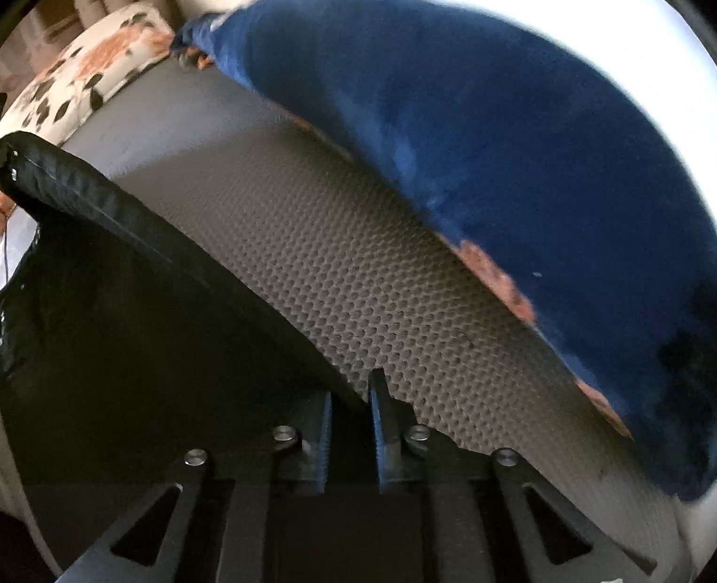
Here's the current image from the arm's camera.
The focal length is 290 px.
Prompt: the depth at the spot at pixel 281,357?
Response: In this image, the depth of the spot at pixel 281,357 is roughly 12.7 centimetres.

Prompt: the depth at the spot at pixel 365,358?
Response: In this image, the depth of the spot at pixel 365,358 is roughly 14.1 centimetres.

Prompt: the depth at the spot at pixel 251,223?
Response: In this image, the depth of the spot at pixel 251,223 is roughly 17.3 centimetres.

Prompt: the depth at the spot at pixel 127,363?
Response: In this image, the depth of the spot at pixel 127,363 is roughly 12.3 centimetres.

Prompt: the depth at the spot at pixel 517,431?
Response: In this image, the depth of the spot at pixel 517,431 is roughly 12.4 centimetres.

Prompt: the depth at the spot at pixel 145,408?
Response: In this image, the depth of the spot at pixel 145,408 is roughly 11.7 centimetres.

